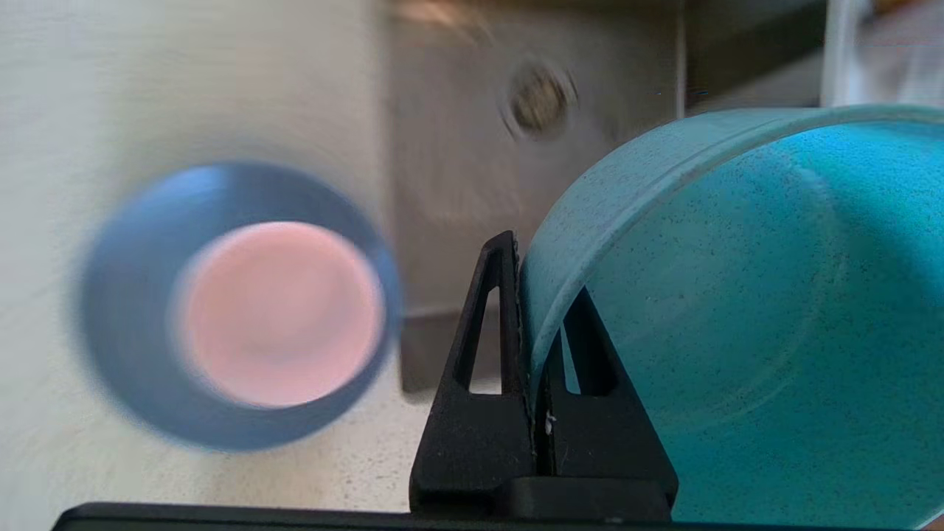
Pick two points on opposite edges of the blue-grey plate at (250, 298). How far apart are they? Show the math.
Physical size ≈ 20.0 cm
Edge pixels: (110, 392), (368, 220)
Size in the image = √((368 - 110)² + (392 - 220)²) = 310 px
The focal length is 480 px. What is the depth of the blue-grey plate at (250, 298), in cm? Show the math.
Depth = focal length · physical size / size in the image = 480 · 20.0 / 310 = 31.0 cm
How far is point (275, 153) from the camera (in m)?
0.338
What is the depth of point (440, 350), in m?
0.416
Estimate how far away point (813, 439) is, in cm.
16.1
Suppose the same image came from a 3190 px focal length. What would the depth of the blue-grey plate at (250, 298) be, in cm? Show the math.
Depth = focal length · physical size / size in the image = 3190 · 20.0 / 310 = 205.8 cm
